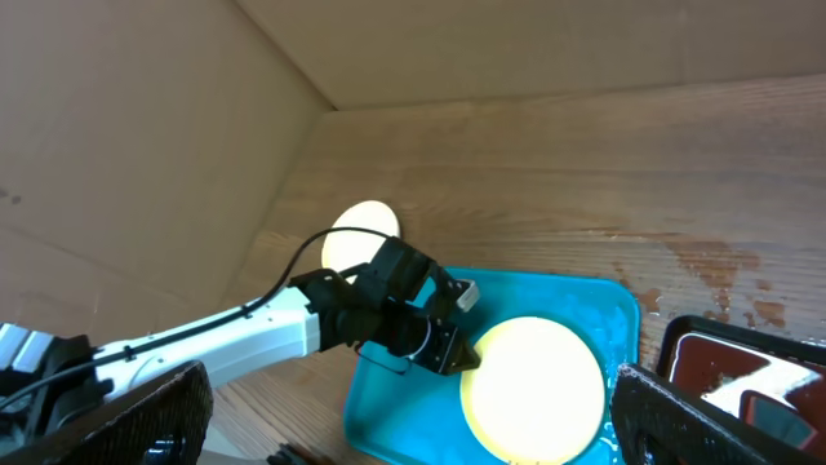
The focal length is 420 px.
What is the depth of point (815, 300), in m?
0.45
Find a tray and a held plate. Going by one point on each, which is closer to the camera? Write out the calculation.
Tray: at (389, 413), depth ≈ 64.9 cm
Held plate: at (536, 376), depth ≈ 55.7 cm
Depths: 55.7 < 64.9
Closer to the camera: held plate
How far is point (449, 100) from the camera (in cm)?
92.1
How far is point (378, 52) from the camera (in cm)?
88.0
